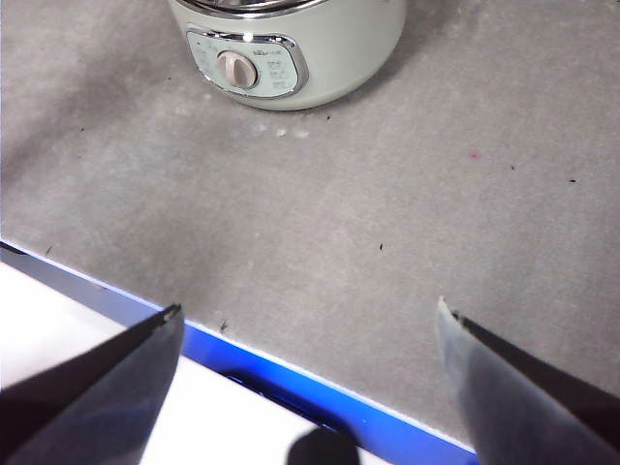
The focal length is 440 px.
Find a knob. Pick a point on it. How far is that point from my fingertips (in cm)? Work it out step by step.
Where the fingertips would meet: at (321, 335), depth: about 12.3 cm
Knob: at (235, 67), depth: about 40.4 cm
Ahead = object depth - fingertip depth = 40.4 - 12.3 = 28.1 cm
Right of the fingertips: about -7.6 cm
Down from the fingertips: about -18.1 cm
Straight-line distance = sqrt(ahead^2 + right^2 + down^2) = sqrt(28.1^2 + (-7.6)^2 + (-18.1)^2) = 34.3 cm
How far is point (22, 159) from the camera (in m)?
0.520
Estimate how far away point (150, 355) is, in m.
0.105
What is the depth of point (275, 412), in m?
0.365
